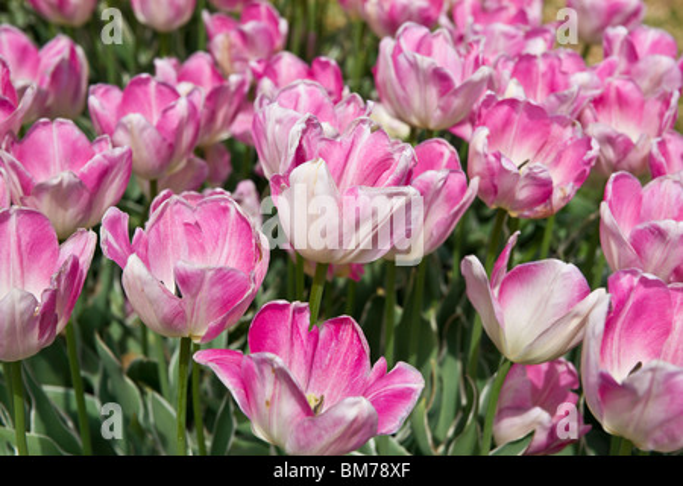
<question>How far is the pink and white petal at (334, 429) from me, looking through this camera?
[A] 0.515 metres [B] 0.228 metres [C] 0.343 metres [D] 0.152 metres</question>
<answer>A</answer>
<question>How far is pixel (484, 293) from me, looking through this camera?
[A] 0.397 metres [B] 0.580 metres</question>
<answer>B</answer>
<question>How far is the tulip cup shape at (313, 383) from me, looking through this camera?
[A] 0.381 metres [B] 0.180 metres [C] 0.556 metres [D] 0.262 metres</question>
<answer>C</answer>
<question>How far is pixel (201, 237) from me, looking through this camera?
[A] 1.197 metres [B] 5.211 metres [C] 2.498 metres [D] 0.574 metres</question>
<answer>D</answer>
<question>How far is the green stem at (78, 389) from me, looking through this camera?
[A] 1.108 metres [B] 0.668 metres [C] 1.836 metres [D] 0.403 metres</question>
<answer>B</answer>
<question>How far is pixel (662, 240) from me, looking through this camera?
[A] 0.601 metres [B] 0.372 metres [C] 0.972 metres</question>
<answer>A</answer>
